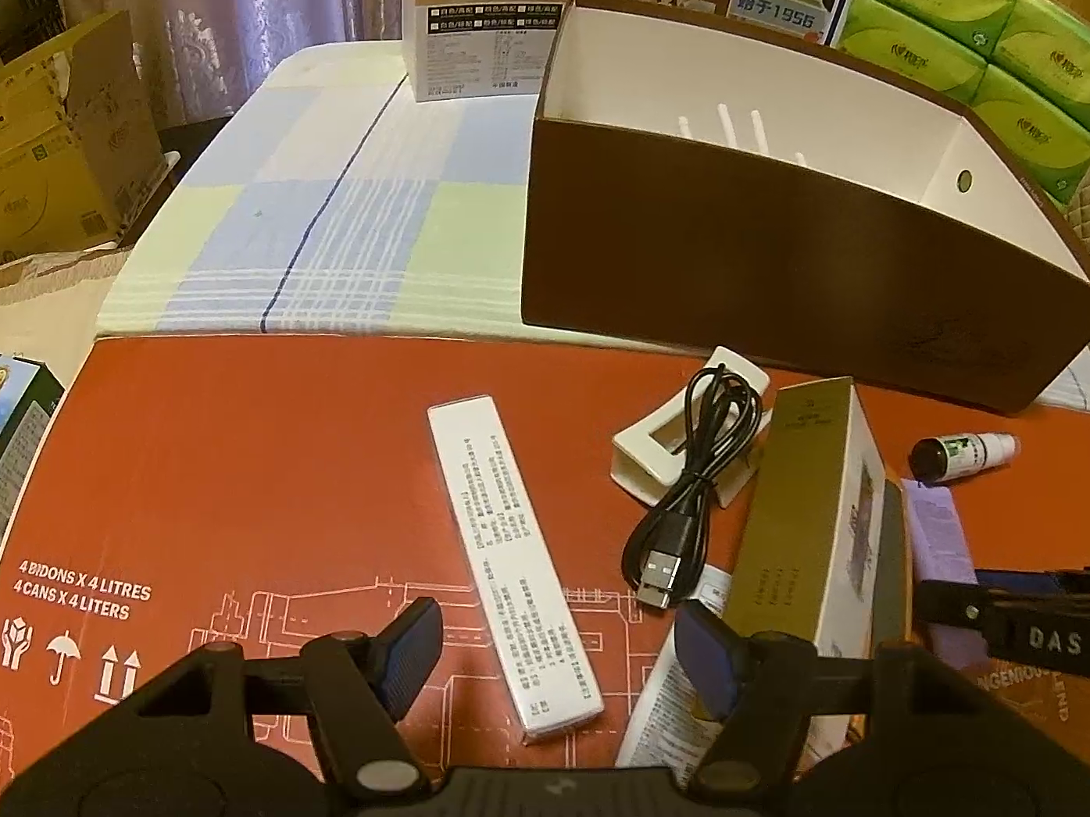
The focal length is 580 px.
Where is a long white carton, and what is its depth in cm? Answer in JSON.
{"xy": [512, 558], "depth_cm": 19.3}
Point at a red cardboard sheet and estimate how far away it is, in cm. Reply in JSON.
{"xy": [246, 472], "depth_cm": 24.0}
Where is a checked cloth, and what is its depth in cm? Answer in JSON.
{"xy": [324, 237], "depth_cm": 32.1}
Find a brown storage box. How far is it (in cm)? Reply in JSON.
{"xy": [794, 283], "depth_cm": 25.2}
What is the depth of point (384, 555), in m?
0.229
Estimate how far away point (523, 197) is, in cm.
35.7
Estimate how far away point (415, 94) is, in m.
0.412
